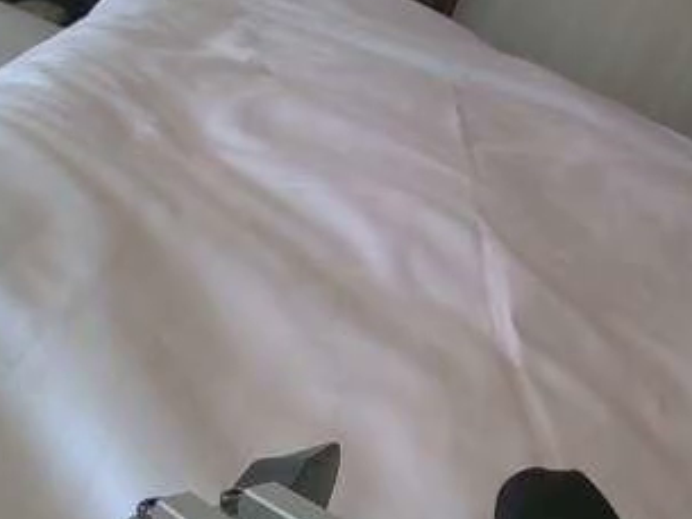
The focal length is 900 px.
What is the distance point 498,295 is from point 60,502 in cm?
26.0

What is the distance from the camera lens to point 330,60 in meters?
0.791

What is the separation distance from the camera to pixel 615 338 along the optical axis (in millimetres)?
480

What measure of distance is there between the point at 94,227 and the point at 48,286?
6.0cm

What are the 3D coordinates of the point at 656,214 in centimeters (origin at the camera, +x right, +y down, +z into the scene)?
(26.8, -3.9, 74.1)

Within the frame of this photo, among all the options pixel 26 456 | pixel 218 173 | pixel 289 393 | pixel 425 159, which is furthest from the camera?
pixel 425 159

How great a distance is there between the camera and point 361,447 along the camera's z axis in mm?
315

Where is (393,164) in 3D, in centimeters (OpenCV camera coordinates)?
(3.3, -6.3, 59.4)

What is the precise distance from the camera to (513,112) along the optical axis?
0.860 m

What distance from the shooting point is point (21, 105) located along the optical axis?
0.508m

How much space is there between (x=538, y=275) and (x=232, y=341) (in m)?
0.217

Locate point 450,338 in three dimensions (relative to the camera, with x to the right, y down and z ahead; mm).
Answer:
(49, 37, 410)

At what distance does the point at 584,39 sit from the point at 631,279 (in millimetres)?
2817

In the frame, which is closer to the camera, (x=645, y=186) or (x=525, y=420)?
(x=525, y=420)

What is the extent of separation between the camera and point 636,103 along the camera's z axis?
3.280m

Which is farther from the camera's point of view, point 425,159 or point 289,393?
point 425,159

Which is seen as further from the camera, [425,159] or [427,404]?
[425,159]

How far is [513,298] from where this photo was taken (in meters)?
0.464

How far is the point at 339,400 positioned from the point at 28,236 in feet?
0.461

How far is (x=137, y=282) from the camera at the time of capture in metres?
0.376

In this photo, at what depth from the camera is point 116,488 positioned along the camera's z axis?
0.891ft

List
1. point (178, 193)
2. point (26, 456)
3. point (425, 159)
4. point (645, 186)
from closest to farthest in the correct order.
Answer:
point (26, 456) < point (178, 193) < point (425, 159) < point (645, 186)

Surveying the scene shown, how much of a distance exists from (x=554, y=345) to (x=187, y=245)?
18.1 centimetres
